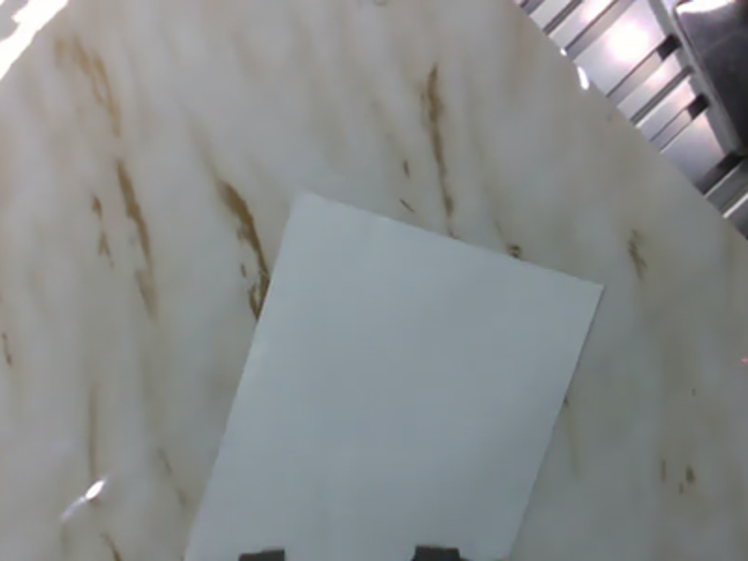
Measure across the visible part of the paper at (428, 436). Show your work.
Physical size ≈ 20.7 cm
Edges: (241, 378), (537, 471)
Apparent size = √((537 − 241)² + (471 − 378)²) = 310 px
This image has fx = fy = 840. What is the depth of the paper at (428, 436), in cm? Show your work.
Depth = focal length × physical size ÷ apparent size = 840 × 20.7 ÷ 310 = 56.1 cm
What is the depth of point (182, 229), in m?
0.566
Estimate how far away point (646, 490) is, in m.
0.554
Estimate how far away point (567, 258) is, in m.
0.546
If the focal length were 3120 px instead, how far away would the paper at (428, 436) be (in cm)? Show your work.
Depth = focal length × physical size ÷ apparent size = 3120 × 20.7 ÷ 310 = 208.3 cm
